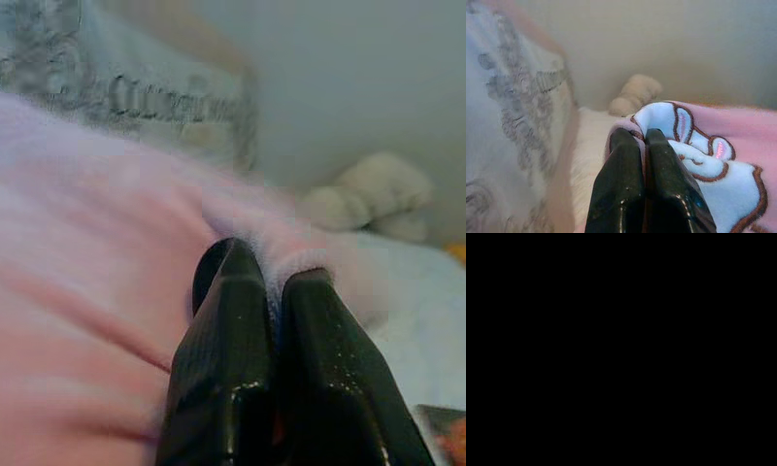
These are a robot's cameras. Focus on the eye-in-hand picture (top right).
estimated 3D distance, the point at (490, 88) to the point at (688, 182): 301 millimeters
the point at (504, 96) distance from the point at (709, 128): 305 millimeters
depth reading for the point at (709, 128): 119 millimeters
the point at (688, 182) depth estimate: 63 millimeters
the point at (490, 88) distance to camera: 274 millimeters
